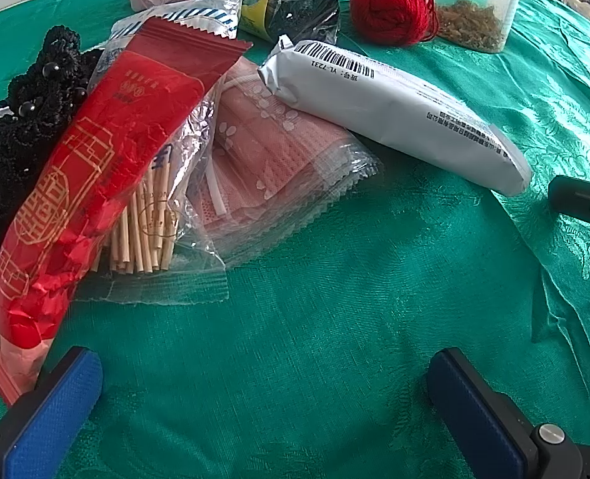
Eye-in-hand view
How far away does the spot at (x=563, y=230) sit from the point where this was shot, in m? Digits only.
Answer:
0.156
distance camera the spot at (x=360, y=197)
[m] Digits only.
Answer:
0.157
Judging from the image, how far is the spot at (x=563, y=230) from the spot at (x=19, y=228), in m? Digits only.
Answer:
0.220
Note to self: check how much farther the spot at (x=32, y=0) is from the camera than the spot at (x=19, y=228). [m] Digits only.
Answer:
0.265
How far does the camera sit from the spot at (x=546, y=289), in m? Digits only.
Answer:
0.135
